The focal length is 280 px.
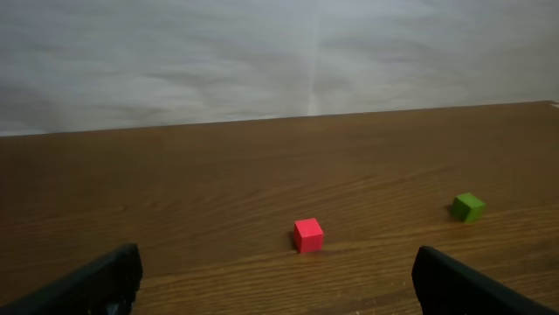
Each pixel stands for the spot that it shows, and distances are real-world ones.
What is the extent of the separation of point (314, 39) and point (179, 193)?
419 millimetres

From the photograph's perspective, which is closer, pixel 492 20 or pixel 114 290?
pixel 114 290

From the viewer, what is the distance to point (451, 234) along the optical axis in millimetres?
348

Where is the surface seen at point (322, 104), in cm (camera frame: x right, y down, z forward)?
(11.8, -12.8, 67.5)

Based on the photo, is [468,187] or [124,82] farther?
[124,82]

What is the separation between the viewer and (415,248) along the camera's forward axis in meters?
0.330

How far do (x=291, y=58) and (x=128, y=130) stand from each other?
37.0 centimetres

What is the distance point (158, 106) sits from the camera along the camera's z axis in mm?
588

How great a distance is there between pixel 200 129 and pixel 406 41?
50.6 centimetres

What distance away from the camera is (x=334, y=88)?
66.3 cm

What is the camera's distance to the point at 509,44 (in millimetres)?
716

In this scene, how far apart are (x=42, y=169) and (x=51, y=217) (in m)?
0.140

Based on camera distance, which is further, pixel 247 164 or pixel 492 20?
pixel 492 20

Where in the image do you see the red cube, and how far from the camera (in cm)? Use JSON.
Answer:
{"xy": [307, 235], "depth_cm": 31.0}

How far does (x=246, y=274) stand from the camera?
0.293 metres

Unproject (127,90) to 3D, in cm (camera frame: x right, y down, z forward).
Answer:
(-28.9, -13.4, 55.8)

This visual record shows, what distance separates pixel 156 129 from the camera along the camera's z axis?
0.582 m

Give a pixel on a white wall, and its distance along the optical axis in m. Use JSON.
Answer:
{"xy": [279, 52], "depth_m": 0.593}

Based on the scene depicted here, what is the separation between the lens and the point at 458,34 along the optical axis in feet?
2.195
